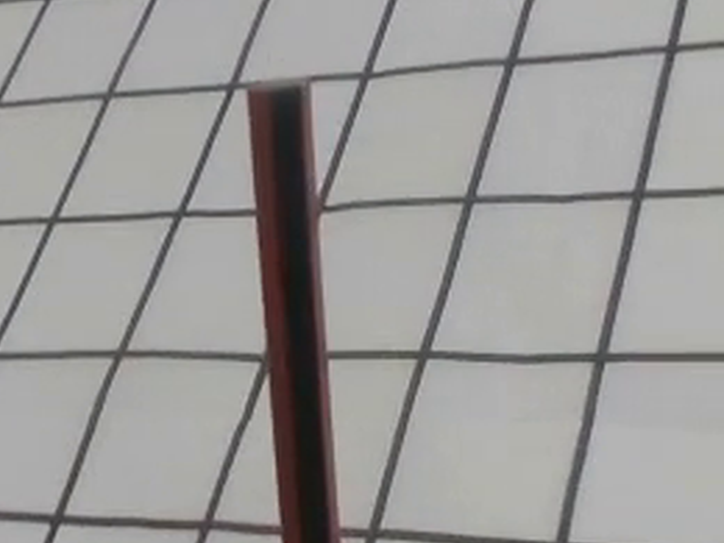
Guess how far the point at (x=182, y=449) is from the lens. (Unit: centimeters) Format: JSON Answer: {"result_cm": 38}
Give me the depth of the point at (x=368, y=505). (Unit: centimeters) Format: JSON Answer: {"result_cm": 35}
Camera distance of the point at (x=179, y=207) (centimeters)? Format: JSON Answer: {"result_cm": 43}
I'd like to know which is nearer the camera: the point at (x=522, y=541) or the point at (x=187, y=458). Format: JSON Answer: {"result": "point at (x=522, y=541)"}
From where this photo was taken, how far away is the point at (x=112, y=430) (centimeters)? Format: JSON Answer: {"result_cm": 39}
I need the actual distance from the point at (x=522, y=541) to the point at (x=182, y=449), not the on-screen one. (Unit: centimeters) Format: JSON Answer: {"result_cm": 9}
